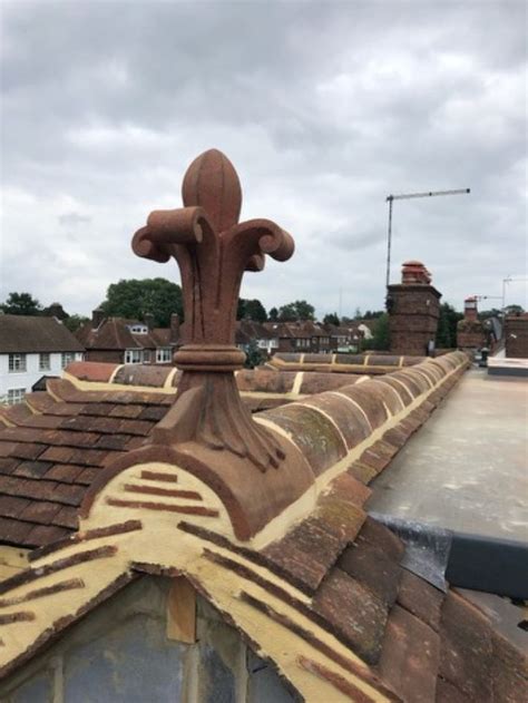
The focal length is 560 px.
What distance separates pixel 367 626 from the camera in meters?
1.30

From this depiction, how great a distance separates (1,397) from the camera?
4128 centimetres

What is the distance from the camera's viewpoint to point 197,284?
1859mm

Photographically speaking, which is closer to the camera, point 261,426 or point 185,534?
point 185,534

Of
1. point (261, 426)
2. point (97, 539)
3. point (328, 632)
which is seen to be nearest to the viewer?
point (328, 632)

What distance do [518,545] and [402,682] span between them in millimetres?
876

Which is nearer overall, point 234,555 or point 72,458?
point 234,555

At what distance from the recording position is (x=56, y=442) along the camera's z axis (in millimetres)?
4227

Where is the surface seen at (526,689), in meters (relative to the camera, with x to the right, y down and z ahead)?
(0.72, 0.93, 1.55)

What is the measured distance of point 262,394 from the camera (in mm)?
4648

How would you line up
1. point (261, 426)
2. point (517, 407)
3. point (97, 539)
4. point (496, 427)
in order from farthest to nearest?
1. point (517, 407)
2. point (496, 427)
3. point (261, 426)
4. point (97, 539)

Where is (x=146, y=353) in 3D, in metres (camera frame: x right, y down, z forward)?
(-13.16, 0.25, 63.00)

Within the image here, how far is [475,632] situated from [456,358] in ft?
41.5

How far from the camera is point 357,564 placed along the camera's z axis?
5.38 feet

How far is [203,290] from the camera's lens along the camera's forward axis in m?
1.85

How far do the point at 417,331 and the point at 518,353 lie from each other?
466 centimetres

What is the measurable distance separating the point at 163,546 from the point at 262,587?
0.87 ft

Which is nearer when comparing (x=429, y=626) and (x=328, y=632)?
(x=328, y=632)

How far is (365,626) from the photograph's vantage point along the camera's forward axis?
1298 mm

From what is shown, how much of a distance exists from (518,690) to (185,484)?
1087 millimetres

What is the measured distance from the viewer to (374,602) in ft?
4.76

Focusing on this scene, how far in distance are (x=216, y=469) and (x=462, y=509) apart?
65.0 inches

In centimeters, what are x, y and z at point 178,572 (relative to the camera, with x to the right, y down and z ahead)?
(-20, 53, 135)
